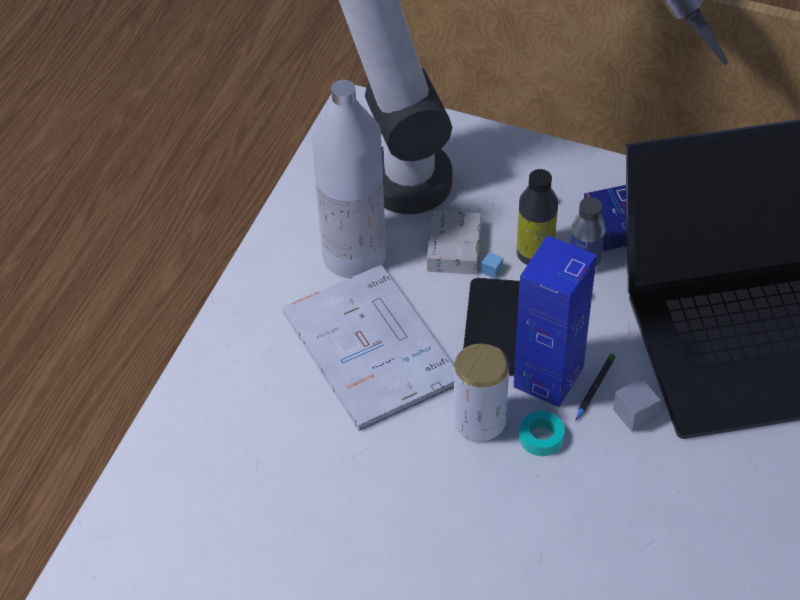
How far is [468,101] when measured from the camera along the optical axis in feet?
8.74

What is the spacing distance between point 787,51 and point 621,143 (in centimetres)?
35.6

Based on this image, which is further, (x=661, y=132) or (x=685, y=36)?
(x=661, y=132)

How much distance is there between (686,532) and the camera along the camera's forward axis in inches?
74.46

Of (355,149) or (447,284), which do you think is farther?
(447,284)

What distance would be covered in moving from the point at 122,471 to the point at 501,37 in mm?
989

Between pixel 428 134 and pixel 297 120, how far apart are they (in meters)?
1.60

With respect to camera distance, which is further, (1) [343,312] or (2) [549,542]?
(1) [343,312]

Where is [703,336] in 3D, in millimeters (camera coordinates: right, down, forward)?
(395, 48, 2061)

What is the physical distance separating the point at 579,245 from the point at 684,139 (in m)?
0.20

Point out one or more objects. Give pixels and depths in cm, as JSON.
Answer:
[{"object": "bottle", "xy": [589, 228], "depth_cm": 207.8}, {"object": "phone", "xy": [493, 315], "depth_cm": 209.6}]

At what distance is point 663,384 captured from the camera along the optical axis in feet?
6.61

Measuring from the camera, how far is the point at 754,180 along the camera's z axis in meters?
2.06

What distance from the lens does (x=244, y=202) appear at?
3.52 meters

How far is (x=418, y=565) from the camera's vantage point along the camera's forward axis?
1870 mm

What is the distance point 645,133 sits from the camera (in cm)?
256.7

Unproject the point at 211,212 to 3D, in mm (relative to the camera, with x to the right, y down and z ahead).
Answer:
(-417, -194, 3504)

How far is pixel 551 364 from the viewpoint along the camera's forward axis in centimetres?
195.2
